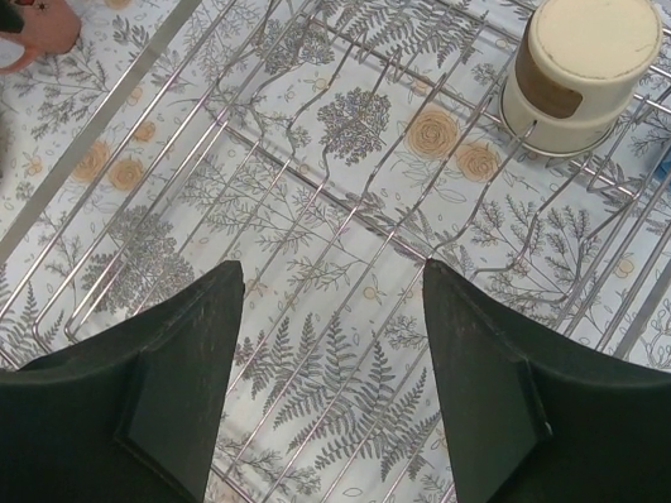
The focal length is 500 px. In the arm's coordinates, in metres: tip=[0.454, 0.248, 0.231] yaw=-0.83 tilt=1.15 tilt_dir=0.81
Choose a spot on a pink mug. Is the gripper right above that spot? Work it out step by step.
Pink mug: pixel (51, 30)
Spot straight below the gripper: (387, 315)
Gap right in the picture ≈ -0.276 m
Gap up in the picture ≈ 0.238 m
Picture right, in the arm's axes = (cos(yaw), sin(yaw)) = (cos(-0.83), sin(-0.83)) = (0.675, -0.738)
Picture up, in the arm's axes = (-sin(yaw), cos(yaw)) = (0.738, 0.675)
Move = gap right * picture right + gap up * picture up = -0.276 * (0.675, -0.738) + 0.238 * (0.738, 0.675) = (-0.011, 0.364) m
Target = tip + move = (0.454, 0.248) + (-0.011, 0.364) = (0.443, 0.612) m
Distance to move = sqrt((-0.011)^2 + 0.364^2) = 0.364 m
Lined up (within 0.02 m)? 0.364 >= 0.02, so no
